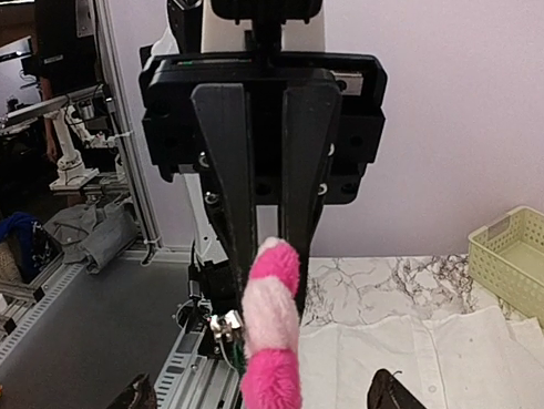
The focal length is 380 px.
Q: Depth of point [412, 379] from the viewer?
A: 46.3 cm
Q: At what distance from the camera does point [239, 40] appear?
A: 14.4 cm
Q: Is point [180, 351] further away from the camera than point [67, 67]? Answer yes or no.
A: no
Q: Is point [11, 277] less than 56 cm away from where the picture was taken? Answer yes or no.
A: no
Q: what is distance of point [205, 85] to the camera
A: 12.6 cm
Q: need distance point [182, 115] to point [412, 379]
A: 48.4 cm
